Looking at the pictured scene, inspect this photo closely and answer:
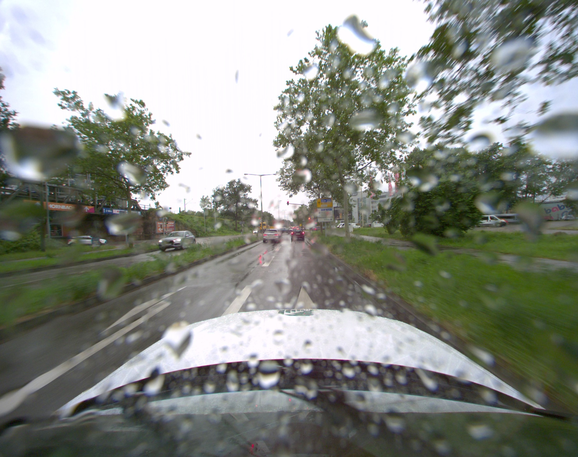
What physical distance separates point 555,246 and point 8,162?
34.6m

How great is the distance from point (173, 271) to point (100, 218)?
5100 cm

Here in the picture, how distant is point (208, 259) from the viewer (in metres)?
10.5

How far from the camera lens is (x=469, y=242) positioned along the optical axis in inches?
554

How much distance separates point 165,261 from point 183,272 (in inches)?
27.1

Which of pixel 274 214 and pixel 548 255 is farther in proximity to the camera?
pixel 274 214

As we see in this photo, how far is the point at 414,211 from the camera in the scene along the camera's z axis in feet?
55.7

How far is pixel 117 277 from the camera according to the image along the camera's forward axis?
5.34m

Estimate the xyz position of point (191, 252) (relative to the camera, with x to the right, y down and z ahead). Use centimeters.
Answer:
(-523, 128, 1115)

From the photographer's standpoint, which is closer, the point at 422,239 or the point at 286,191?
the point at 422,239

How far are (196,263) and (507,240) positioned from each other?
61.5 ft

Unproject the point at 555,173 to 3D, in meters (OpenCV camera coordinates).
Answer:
(69.26, -13.94, 57.13)

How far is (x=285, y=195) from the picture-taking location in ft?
88.2

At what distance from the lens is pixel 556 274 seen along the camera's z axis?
4504mm

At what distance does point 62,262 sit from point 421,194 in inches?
906

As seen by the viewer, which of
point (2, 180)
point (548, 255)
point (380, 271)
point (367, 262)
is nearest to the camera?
point (380, 271)

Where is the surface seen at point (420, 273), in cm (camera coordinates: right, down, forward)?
(271, 97, 458)

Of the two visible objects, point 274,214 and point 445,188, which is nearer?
point 445,188

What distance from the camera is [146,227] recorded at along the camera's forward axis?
156ft

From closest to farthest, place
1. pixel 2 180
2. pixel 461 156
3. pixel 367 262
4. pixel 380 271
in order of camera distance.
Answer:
pixel 461 156
pixel 380 271
pixel 367 262
pixel 2 180

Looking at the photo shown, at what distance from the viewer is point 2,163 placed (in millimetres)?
14969

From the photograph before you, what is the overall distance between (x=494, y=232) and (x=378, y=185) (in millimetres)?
9054

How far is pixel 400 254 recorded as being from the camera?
257 inches
